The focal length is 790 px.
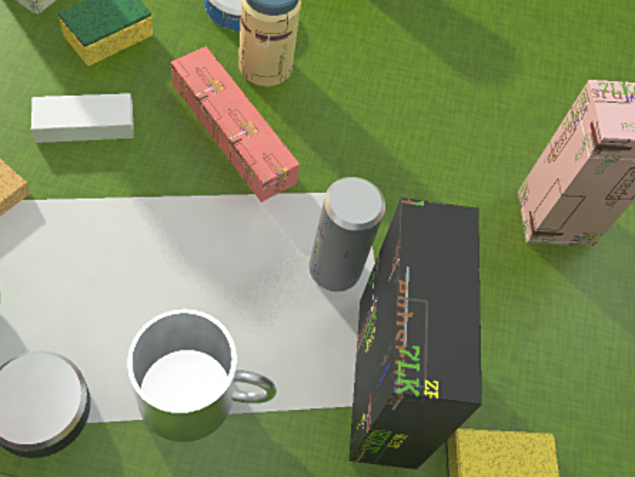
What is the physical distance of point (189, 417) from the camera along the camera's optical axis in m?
0.63

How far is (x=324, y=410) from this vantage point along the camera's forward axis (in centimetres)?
72.5

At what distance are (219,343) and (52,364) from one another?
143 mm

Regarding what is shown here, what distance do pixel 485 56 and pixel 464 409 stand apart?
0.54 meters

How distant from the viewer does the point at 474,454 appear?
0.68 metres

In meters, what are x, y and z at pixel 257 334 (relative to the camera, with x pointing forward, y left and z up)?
(0.751, 0.057, -0.091)

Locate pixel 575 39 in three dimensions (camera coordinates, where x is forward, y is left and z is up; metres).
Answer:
(0.983, -0.323, 0.249)

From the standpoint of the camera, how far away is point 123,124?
816 millimetres

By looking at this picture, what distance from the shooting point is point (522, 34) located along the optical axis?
3.203 ft

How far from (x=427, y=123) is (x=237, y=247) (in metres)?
0.27

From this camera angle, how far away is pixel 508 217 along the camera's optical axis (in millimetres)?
846

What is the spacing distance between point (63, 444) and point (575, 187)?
508 mm

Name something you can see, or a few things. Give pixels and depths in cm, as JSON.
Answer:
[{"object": "jar", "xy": [268, 26], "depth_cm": 80.1}, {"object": "box", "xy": [598, 162], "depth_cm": 69.8}, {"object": "can", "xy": [36, 404], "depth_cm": 66.2}, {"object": "mug", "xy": [189, 376], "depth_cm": 72.0}]

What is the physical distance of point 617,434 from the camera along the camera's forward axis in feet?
2.45

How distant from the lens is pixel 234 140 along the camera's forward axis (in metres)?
0.81
